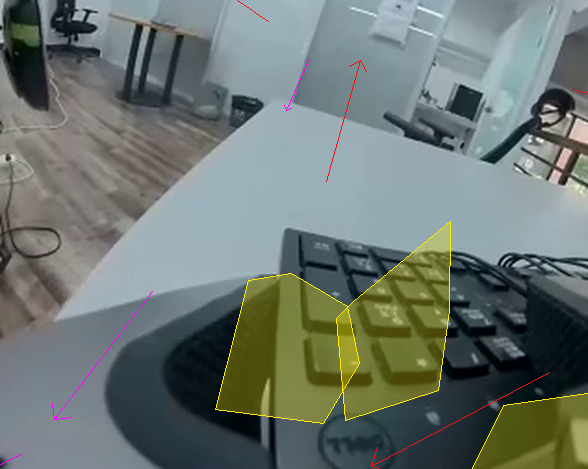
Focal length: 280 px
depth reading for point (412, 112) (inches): 85
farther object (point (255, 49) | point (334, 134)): point (255, 49)
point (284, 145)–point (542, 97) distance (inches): 44
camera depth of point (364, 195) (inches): 11
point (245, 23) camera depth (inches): 95
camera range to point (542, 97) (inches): 28
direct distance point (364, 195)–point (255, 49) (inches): 112
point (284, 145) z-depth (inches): 14
